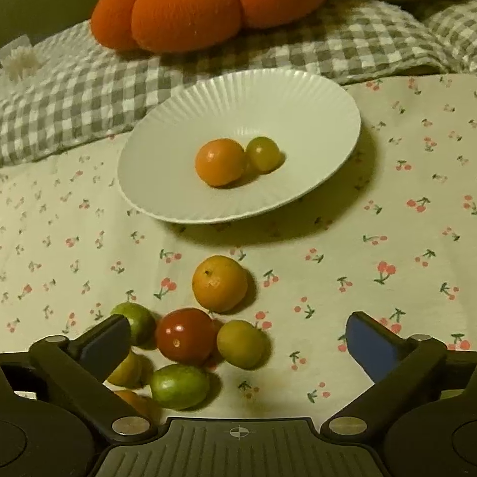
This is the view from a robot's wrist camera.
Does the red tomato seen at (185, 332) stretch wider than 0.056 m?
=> no
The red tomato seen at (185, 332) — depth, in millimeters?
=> The z-distance from the camera to the red tomato seen at (185, 332) is 204 mm.
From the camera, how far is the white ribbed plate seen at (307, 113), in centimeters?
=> The z-distance from the camera to the white ribbed plate seen at (307, 113) is 32.5 cm.
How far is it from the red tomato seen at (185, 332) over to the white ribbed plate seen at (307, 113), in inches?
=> The real-world distance between the red tomato seen at (185, 332) and the white ribbed plate seen at (307, 113) is approximately 8.8 in.
